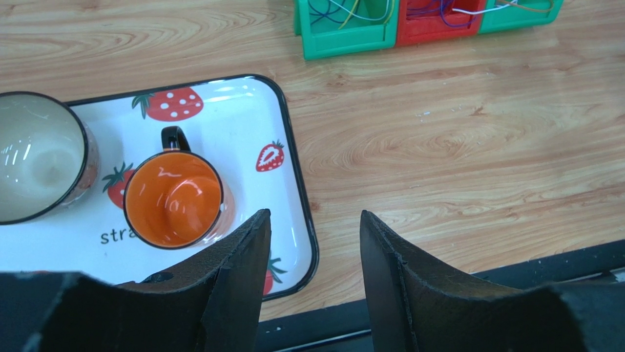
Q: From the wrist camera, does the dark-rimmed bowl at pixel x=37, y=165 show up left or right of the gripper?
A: The dark-rimmed bowl at pixel x=37, y=165? left.
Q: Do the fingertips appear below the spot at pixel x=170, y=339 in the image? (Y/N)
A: N.
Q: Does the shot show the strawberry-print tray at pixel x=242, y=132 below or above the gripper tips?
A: In the shot, the strawberry-print tray at pixel x=242, y=132 is above the gripper tips.
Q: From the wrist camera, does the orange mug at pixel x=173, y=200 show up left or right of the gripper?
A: The orange mug at pixel x=173, y=200? left.
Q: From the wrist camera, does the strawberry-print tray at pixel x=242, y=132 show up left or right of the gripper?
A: The strawberry-print tray at pixel x=242, y=132? left.
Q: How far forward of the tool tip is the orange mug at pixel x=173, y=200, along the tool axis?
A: It's 0.126 m.
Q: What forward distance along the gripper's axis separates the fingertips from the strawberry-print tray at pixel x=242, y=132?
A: 0.211 m more.
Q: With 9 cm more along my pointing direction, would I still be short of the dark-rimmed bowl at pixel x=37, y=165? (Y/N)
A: Y
